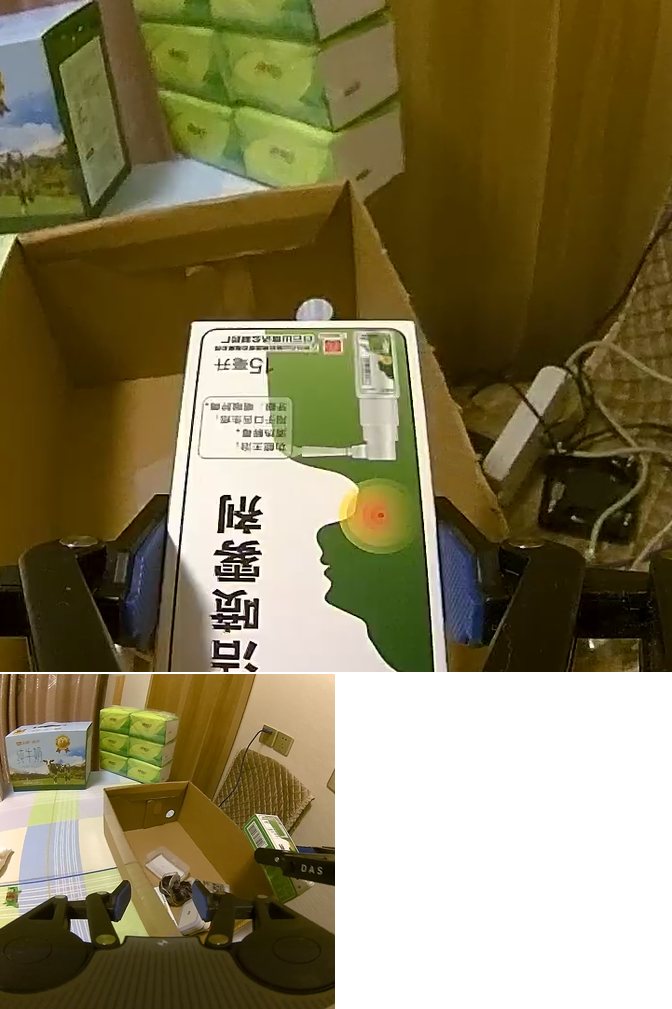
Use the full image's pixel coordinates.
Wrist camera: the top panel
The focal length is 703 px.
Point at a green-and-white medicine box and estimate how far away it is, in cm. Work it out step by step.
Position in the image: (309, 520)
Opposite edges: (169, 514), (435, 516)
Apparent size = sqrt((435 - 169)^2 + (516 - 514)^2) = 266 px
True size ≈ 4.8 cm
Distance from the camera = focal length * true size / apparent size = 703 * 4.8 / 266 = 12.7 cm
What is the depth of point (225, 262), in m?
0.429
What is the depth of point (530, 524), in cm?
73.3
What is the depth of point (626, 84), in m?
0.739
